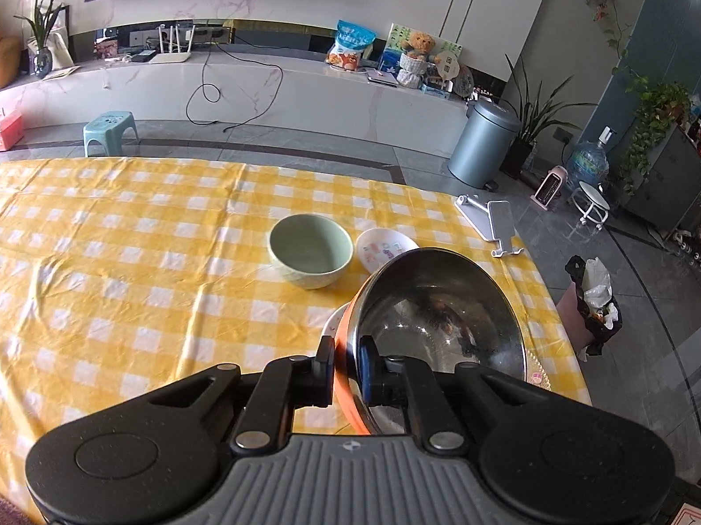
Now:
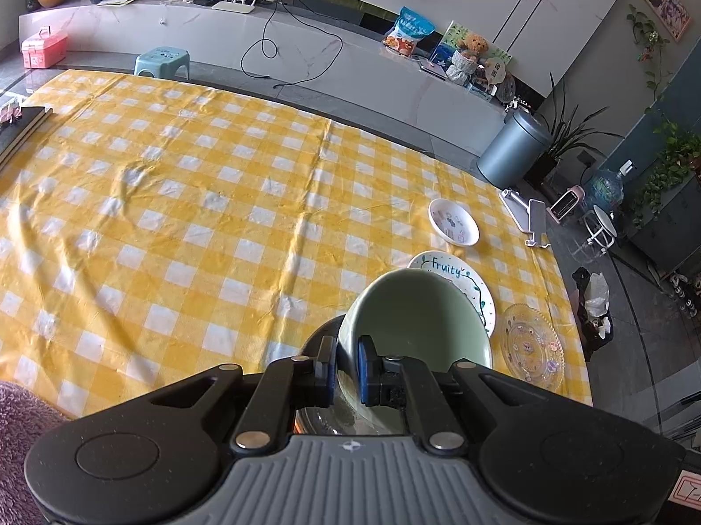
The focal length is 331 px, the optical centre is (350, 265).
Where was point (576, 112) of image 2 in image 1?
[541, 90]
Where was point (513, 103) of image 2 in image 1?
[473, 95]
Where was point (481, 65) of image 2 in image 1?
[431, 62]
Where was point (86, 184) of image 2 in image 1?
[11, 288]
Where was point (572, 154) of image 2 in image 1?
[546, 134]
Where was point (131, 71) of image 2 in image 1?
[80, 143]
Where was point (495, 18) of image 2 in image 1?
[436, 10]
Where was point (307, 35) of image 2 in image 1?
[246, 71]
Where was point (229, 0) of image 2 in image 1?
[165, 51]
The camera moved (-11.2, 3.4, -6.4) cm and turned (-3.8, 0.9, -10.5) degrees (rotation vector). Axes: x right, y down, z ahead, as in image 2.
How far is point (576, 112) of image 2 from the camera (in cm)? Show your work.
Match in image 1: (541, 90)
Lens distortion: too large to triangulate
Estimated depth: about 152.3 cm
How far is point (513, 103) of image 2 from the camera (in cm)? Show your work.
Match in image 1: (473, 95)
Lens distortion: too large to triangulate
Estimated depth: about 148.0 cm
